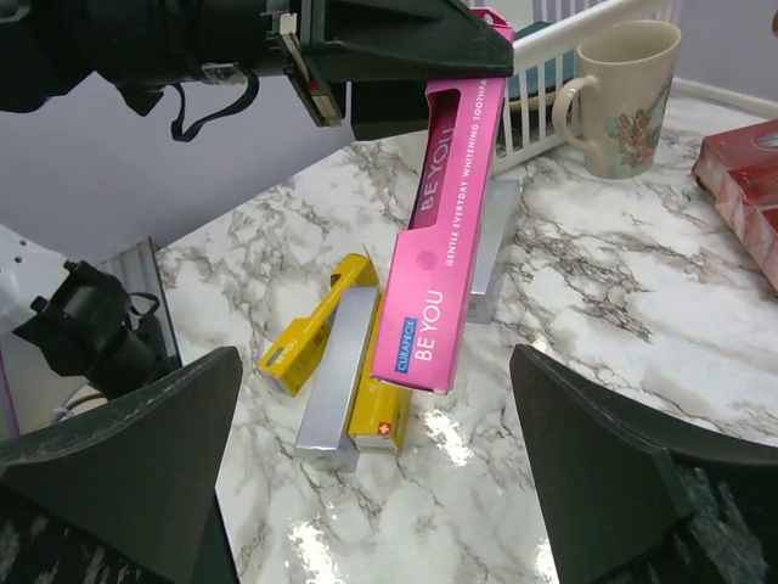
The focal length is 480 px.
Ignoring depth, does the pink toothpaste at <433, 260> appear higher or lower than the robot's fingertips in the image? Higher
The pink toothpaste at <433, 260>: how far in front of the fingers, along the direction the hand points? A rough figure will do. 5 cm
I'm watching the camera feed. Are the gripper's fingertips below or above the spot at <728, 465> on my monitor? Above
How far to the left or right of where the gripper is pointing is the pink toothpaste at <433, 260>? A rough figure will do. Right by 2 cm
